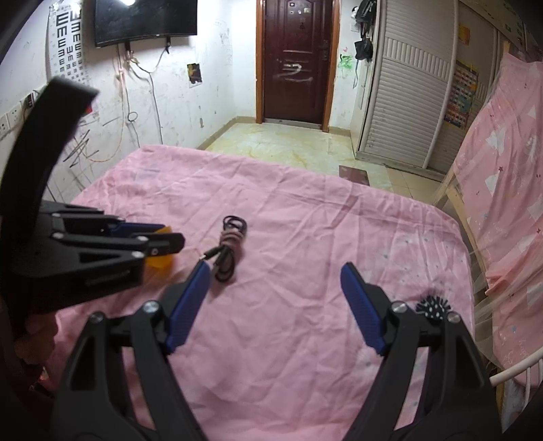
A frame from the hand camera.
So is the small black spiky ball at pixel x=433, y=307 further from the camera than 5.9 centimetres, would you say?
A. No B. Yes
B.
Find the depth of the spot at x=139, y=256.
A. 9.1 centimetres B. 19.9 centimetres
A.
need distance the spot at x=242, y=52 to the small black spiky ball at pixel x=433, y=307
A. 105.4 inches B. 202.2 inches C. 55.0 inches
A.
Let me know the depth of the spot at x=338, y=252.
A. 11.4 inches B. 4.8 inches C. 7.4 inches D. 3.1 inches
C.
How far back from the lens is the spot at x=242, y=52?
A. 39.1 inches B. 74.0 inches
B.
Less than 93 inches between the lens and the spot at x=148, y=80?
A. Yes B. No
A.
